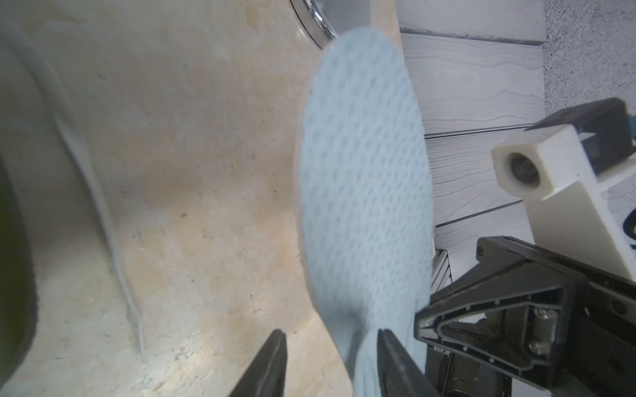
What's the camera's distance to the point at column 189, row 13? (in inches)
6.6 inches

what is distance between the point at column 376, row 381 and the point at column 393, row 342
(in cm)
4.6 centimetres

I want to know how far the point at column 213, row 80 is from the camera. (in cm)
17.8 centimetres

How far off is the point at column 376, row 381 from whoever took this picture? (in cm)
11.2 centimetres

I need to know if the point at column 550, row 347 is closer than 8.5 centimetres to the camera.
no

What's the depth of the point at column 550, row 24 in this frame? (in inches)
15.5 inches

